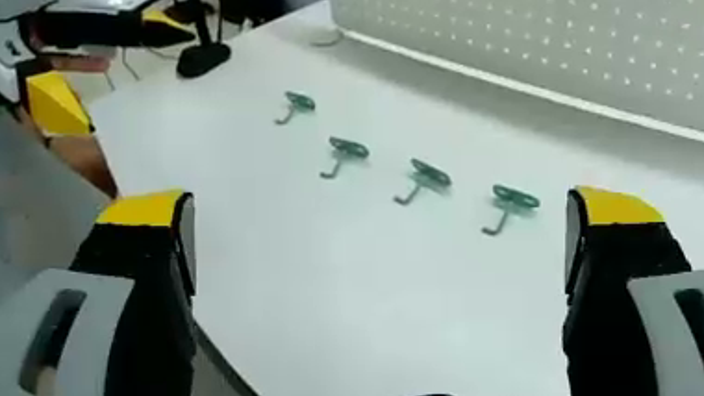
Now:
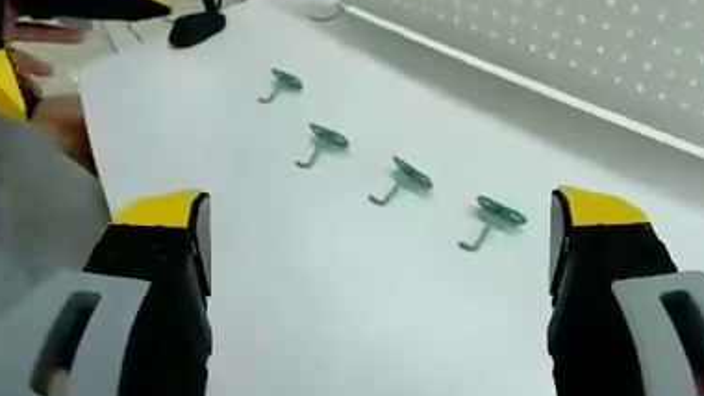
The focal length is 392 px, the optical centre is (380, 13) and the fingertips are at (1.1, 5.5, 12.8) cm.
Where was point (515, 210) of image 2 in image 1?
[528, 195]
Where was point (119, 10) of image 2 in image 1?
[146, 37]
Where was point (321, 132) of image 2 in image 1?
[341, 144]
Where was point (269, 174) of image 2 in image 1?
[294, 186]
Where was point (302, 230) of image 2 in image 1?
[334, 233]
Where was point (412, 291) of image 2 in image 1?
[443, 277]
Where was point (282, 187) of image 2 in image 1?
[308, 197]
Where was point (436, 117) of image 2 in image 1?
[444, 123]
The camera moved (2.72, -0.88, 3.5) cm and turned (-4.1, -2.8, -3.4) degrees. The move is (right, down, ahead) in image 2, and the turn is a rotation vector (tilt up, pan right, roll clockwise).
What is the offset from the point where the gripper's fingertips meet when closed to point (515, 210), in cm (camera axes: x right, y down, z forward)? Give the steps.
In image 1: (528, 195)
Lens distortion: noticeable, but triangulation still works here
Without the rotation = (528, 195) rotated by (4.1, 2.8, 3.4) degrees = (535, 174)
Parallax in y = 174 - 210 = -36 px
Pixels from centre = 174 - 13 = 161 px
Depth = (focal length * move down - pixels from centre * move ahead) / parallax = (392 * (-0.88) - 161 * 3.5) / (-36) = (-344.96 - 563.5) / (-36) = -908.46 / (-36) = 25.2 cm
Right of the camera ~ 10.0 cm
Down from the camera ~ 14.6 cm
Offset = (right, down, depth) - fingertips = (10.0, 14.6, 25.2) - (1.1, 5.5, 12.8) = (8.9, 9.1, 12.4) cm
Between the fingers? no
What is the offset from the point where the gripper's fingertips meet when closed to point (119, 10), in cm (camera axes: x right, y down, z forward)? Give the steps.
In image 1: (146, 37)
Lens distortion: too large to triangulate
Depth by eye ~ 25.0 cm
Right of the camera ~ -19.8 cm
Down from the camera ~ -0.3 cm
Offset = (right, down, depth) - fingertips = (-19.8, -0.3, 25.0) - (1.1, 5.5, 12.8) = (-20.9, -5.8, 12.2) cm
Between the fingers? no
